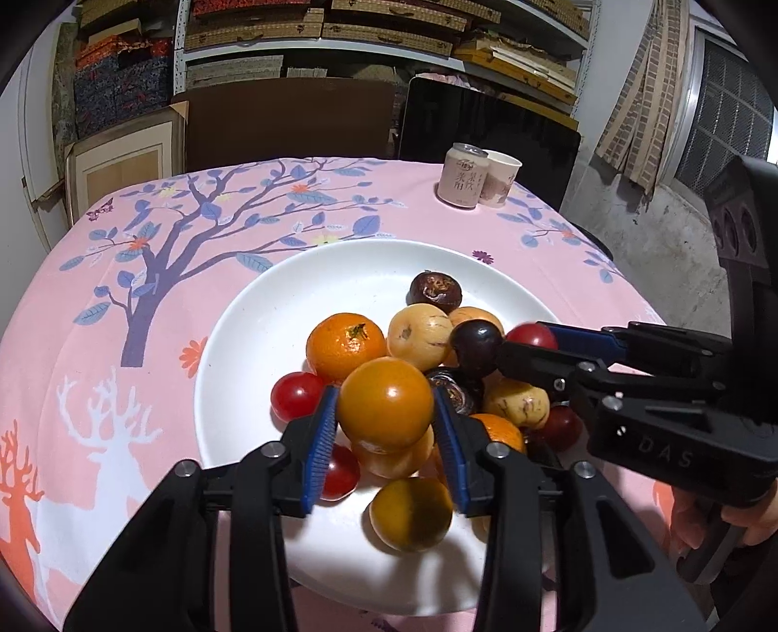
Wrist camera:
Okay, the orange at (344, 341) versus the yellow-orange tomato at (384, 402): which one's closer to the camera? the yellow-orange tomato
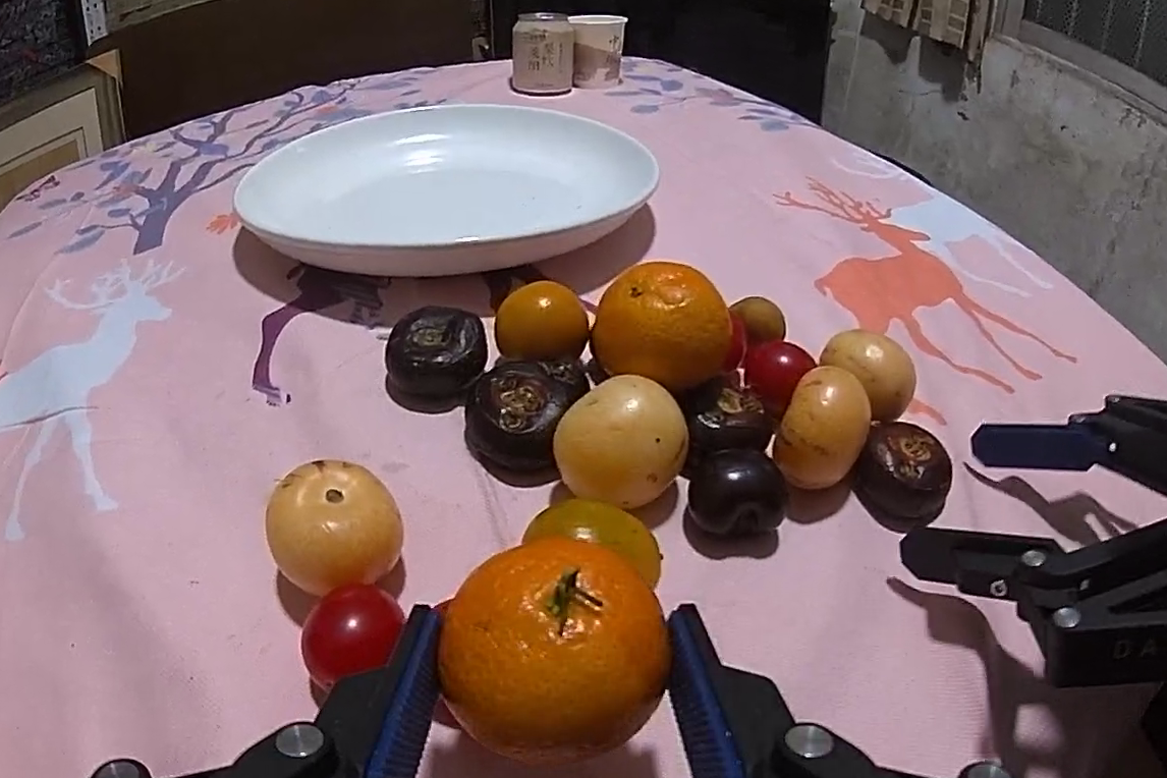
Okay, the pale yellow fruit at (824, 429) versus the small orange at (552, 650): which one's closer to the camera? the small orange
